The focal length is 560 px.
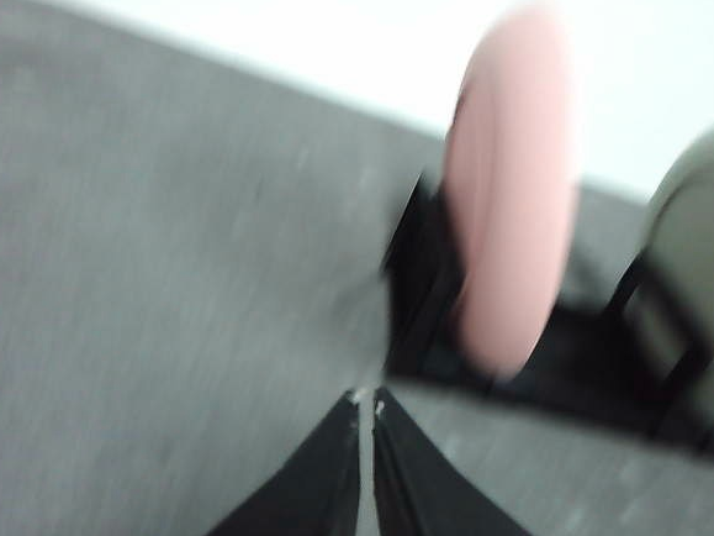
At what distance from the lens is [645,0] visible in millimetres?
649

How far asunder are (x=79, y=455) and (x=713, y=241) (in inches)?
14.65

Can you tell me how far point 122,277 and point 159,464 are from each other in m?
0.13

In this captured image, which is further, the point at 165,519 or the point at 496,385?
the point at 496,385

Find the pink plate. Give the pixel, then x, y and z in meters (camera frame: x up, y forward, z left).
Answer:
(512,198), at (0.032, 0.254, -0.071)

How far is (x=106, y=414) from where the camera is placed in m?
0.26

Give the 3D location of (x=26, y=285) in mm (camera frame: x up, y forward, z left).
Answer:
(-10, 306, 177)

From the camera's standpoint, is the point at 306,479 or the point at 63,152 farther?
the point at 63,152

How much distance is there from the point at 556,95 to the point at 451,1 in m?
0.47

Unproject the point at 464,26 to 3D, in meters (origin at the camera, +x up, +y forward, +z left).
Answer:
(0.287, 0.669, -0.128)

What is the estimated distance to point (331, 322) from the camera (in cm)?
36.2

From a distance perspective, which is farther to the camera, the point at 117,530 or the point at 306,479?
the point at 117,530

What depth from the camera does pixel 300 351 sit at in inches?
13.14

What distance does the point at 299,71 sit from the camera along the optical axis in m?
0.70

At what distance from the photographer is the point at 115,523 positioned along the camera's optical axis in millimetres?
223

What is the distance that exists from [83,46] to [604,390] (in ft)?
1.93

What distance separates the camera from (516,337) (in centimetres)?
27.6

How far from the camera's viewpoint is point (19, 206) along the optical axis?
35.5 centimetres

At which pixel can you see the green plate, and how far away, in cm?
(703, 273), 35.7 cm
